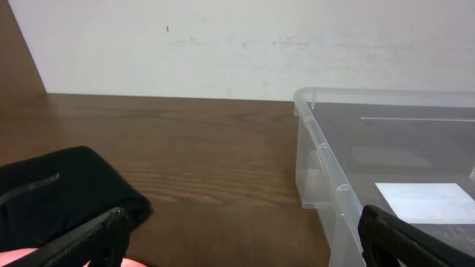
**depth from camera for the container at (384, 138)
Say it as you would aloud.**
Three hundred sixty-two millimetres.

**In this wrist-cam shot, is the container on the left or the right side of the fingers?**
Right.

